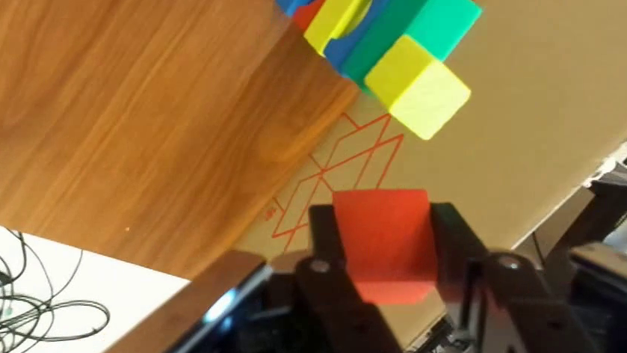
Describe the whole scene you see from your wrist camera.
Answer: Your dark gripper is holding a red block above a tan, cardboard-like surface printed with red lines. A wood-grain surface fills the upper left, with a row of colourful blocks along its edge at the top. Thin dark cables lie on a white surface at the lower left, and more clutter is visible at the right edge.
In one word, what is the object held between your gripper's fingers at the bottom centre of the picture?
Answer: Block
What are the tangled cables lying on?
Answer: The tangled cables are lying on a white surface.
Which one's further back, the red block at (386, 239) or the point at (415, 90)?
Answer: Looking at the red block at (386, 239) and the point at (415, 90), the one further back is the point at (415, 90).
